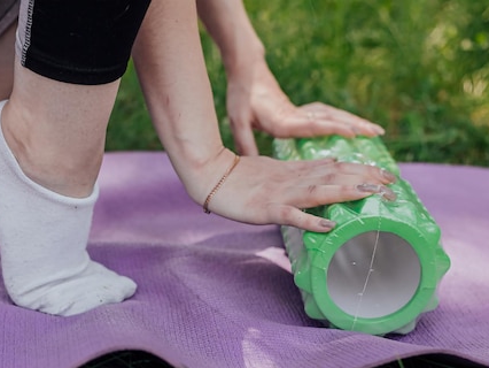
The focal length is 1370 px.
distance from camera to the green foam roller at [365, 248] (m)?

Maybe 1.33 meters.

how far away is the sock on foot at [41, 234] from the camera in this shot
Report lengths in m.

Estimated at 1.29 meters.

Depth-wise, which is further back, the gold chain bracelet at [219, 184] or the surface at [424, 184]?

The surface at [424, 184] is deeper.

the depth at the surface at [466, 121] (m)?

Looks like 1.91 meters.

0.7 meters: is the surface at [101, 1] farther than that from the camera? Reply YES or NO.

YES

I'd like the distance from the camera to the white inner tube of roller at [373, 275]. Report lengths in m.

1.32 meters from the camera.

